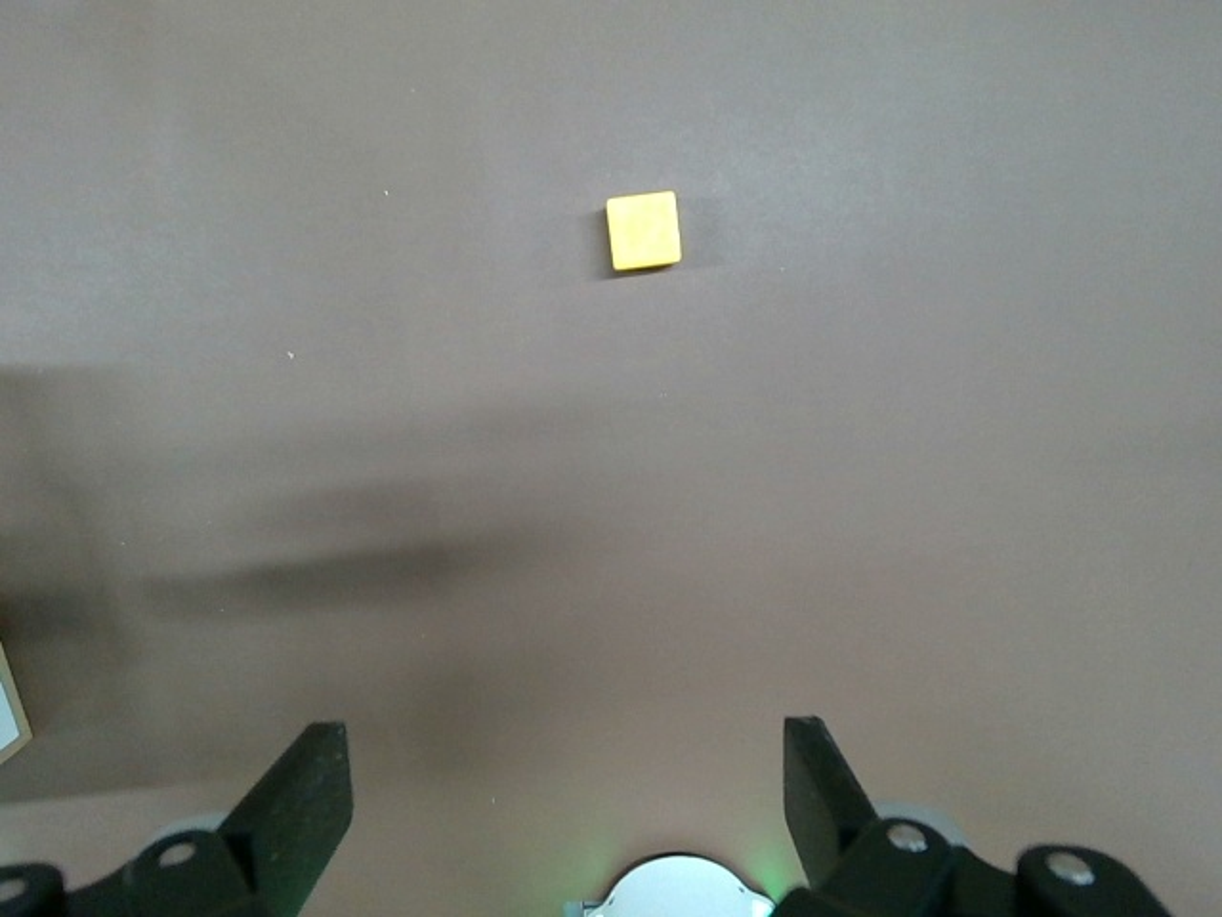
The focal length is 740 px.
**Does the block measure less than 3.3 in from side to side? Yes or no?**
yes

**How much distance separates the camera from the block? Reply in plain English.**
The distance between the lens and the block is 21 in.

